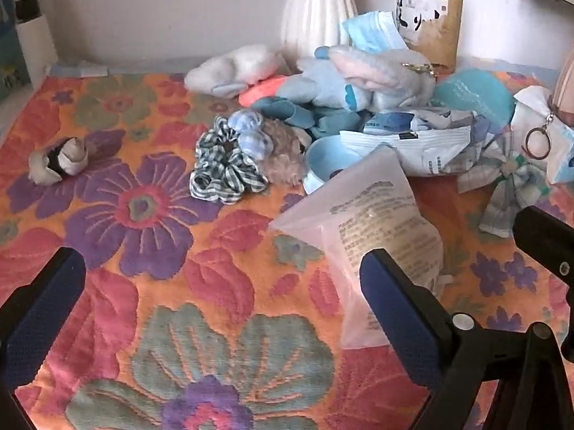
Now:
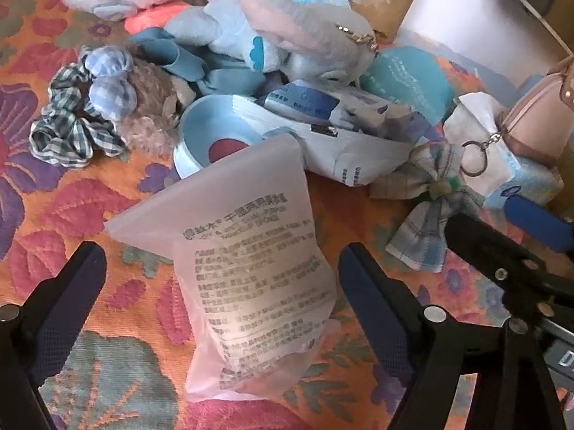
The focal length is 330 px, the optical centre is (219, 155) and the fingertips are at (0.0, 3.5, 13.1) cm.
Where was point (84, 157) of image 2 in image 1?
[238, 192]
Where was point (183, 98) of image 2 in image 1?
[304, 141]
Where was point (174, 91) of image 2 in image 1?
[297, 136]
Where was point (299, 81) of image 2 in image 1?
[383, 111]
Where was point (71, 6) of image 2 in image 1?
[193, 89]
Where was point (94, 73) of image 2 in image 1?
[236, 129]
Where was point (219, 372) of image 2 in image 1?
[364, 324]
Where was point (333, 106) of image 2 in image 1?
[411, 118]
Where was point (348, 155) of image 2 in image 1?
[429, 150]
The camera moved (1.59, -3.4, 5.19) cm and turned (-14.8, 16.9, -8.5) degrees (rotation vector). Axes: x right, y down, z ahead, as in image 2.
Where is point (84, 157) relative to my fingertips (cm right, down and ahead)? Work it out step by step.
Same point in image 1: (238, 192)
Lens distortion: small
Corrected for the turn = (238, 192) rotated by (14.8, -16.9, 8.5) degrees = (139, 101)
Disparity in y = 101 - 157 = -56 px
Pixels from centre = 101 - 155 = -54 px
Depth = (focal length * move down - pixels from centre * move ahead) / disparity = (330 * (-3.4) - (-54) * 5.19) / (-56) = (-1122 - (-280.26)) / (-56) = -841.74 / (-56) = 15.0 cm
Right of the camera ≈ -6.5 cm
Down from the camera ≈ 0.1 cm
From the fingertips = (right, down, depth) - fingertips = (-6.5, 0.1, 15.0) - (0.0, 3.5, 13.1) = (-6.5, -3.4, 1.9) cm
Would the fingertips close on that exact spot? no
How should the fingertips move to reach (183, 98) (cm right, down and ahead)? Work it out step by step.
Same point in image 1: (304, 141)
Lens distortion: small
Corrected for the turn = (304, 141) rotated by (14.8, -16.9, 8.5) degrees = (214, 60)
Disparity in y = 60 - 98 = -38 px
Pixels from centre = 60 - 155 = -95 px
Depth = (focal length * move down - pixels from centre * move ahead) / disparity = (330 * (-3.4) - (-95) * 5.19) / (-38) = (-1122 - (-493.05)) / (-38) = -628.95 / (-38) = 16.6 cm
Right of the camera = (x - centre x) * depth / focal length = (183 - 219) * 16.6 / 330 = -1.8 cm
Down from the camera = (y - centre y) * depth / focal length = (98 - 155) * 16.6 / 330 = -2.9 cm
From the fingertips = (right, down, depth) - fingertips = (-1.8, -2.9, 16.6) - (0.0, 3.5, 13.1) = (-1.8, -6.4, 3.5) cm
Would the fingertips close on that exact spot? no
